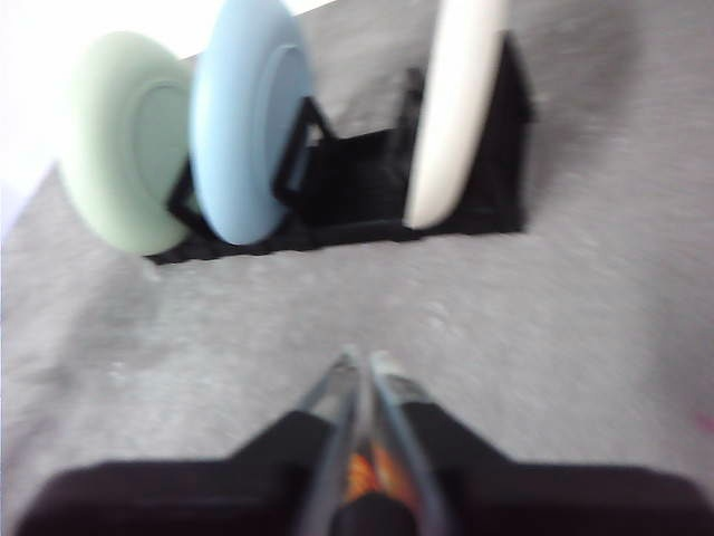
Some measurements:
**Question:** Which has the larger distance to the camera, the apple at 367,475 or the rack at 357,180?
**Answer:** the rack

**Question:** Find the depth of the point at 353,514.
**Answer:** 16.9 centimeters

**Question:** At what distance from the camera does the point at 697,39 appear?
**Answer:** 37.1 centimeters

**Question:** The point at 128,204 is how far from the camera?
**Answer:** 43.8 centimeters

